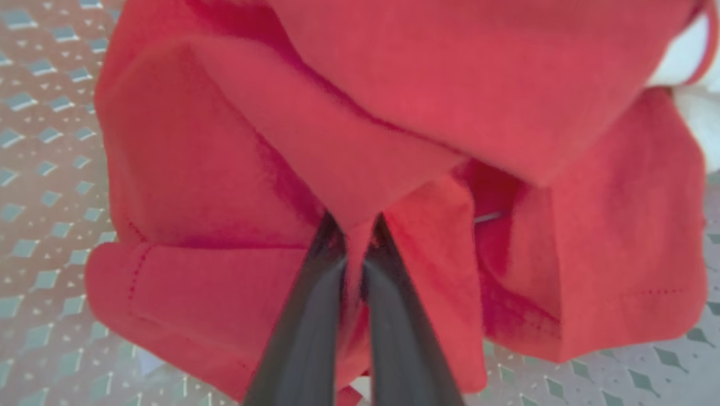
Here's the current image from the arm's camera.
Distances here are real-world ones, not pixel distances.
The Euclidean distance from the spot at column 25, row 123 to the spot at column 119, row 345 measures 8.0 centimetres.
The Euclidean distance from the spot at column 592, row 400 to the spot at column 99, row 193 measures 20.1 centimetres.
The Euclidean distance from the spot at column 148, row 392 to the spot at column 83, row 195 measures 7.8 centimetres.
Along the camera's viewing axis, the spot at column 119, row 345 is 11.3 centimetres out.
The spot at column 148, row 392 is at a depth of 11.2 centimetres.
